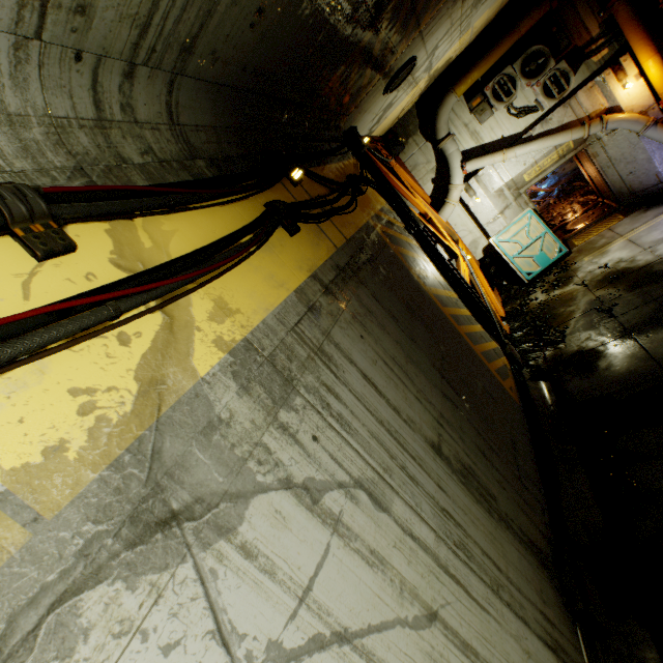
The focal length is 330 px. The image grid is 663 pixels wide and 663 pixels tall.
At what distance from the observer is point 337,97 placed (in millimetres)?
5383

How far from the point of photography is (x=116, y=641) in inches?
43.4

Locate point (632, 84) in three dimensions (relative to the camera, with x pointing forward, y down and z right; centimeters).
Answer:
(896, -668, 813)

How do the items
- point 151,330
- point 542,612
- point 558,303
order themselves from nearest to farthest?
point 151,330 < point 542,612 < point 558,303

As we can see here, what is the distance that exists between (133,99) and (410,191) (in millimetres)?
9030

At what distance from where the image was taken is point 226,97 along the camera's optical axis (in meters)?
3.15

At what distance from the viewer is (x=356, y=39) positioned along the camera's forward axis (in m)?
4.23

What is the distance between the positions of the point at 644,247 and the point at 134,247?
11.8 m

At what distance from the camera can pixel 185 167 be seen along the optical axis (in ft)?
8.80

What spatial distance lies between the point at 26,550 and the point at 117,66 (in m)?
2.60

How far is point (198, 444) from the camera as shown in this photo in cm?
162

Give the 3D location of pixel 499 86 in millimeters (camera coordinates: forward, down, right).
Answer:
(9891, -7310, 5023)

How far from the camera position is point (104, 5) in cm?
176

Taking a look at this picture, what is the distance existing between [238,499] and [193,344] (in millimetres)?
864

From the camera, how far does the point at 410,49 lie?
613 cm

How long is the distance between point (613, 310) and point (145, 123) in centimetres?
969

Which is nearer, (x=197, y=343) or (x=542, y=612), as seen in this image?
(x=197, y=343)

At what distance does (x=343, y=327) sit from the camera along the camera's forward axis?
3.15 metres

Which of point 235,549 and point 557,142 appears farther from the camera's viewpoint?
point 557,142

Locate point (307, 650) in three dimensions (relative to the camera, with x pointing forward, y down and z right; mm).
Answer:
(1501, 1442, -110)

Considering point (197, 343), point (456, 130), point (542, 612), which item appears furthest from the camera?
point (456, 130)

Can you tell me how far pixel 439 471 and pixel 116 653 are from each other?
262 centimetres

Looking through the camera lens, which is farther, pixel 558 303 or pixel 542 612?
pixel 558 303
